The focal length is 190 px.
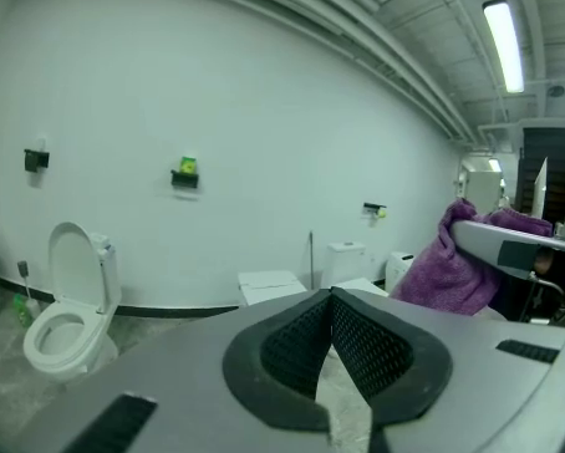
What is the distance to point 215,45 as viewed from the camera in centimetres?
99.7

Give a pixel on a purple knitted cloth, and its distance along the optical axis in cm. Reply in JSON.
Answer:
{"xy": [456, 264], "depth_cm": 11.3}

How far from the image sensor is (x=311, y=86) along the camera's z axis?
1.35m

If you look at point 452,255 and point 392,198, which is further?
point 392,198

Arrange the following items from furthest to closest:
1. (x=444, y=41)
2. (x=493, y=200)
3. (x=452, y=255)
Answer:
1. (x=493, y=200)
2. (x=444, y=41)
3. (x=452, y=255)

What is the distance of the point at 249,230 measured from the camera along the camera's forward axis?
1.54 meters

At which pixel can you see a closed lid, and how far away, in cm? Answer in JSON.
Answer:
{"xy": [271, 281], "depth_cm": 132.6}

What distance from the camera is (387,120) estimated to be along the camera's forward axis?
1.76 m

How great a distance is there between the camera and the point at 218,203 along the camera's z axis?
4.557 ft

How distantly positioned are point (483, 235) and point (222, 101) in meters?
1.52

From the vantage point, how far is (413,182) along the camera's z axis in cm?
223.7

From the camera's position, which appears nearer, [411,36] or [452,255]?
[452,255]

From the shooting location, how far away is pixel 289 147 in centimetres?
145.5

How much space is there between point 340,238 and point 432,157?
7.319 feet

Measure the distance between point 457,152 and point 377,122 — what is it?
2.84 meters

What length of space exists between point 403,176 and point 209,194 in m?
2.32

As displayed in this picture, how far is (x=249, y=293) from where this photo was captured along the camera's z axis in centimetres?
116.8

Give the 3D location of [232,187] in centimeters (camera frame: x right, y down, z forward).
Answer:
(-38.0, -28.3, 139.1)

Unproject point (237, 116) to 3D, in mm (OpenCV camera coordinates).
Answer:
(-362, -786, 1240)
